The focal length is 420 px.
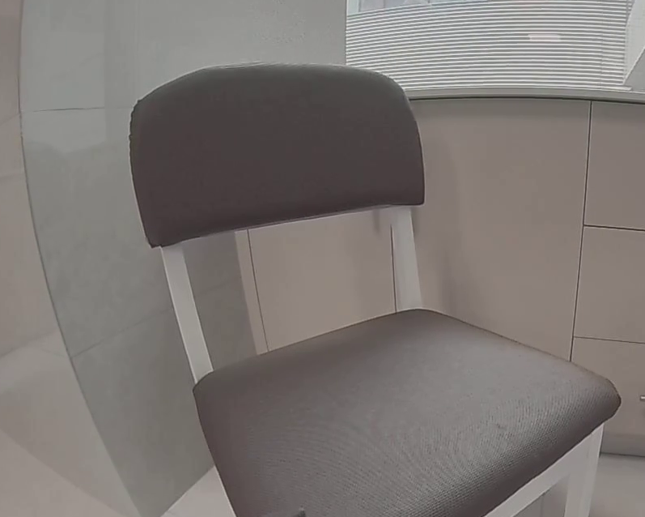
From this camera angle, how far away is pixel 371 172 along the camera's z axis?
1.974ft

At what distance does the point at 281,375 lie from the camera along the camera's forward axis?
1.603ft

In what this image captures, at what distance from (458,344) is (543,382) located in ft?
0.455

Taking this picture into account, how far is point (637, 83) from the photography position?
913mm

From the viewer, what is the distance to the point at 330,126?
573mm

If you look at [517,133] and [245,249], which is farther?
[245,249]

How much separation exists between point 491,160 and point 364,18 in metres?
0.927

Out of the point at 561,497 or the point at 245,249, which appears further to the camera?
the point at 245,249

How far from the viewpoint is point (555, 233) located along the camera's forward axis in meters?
0.675

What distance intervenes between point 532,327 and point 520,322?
0.027 metres

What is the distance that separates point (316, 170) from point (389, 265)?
0.367 m

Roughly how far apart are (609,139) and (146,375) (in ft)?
3.251

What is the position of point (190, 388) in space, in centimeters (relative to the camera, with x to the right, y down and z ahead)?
(-31.2, 28.1, 96.6)

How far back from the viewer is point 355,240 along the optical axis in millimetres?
907

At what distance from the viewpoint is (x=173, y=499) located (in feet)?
2.932

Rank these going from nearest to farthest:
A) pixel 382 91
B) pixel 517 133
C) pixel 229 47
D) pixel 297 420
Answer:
pixel 297 420 < pixel 382 91 < pixel 517 133 < pixel 229 47

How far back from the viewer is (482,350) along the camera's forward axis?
46.7cm

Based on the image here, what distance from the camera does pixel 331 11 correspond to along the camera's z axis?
51.43 inches

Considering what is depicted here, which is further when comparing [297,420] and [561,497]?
[561,497]

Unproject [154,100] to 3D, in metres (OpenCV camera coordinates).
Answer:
(-0.202, -0.180, 0.496)

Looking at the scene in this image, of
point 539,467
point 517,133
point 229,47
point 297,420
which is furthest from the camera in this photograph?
point 229,47

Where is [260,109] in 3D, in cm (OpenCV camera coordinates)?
(-8.2, -18.2, 53.7)

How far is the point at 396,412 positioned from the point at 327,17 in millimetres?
1294
